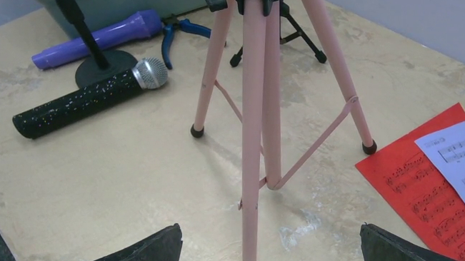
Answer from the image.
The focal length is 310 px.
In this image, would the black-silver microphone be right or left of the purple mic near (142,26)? left
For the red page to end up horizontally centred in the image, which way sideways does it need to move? left
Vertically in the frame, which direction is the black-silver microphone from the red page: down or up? up
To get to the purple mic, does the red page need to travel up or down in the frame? up
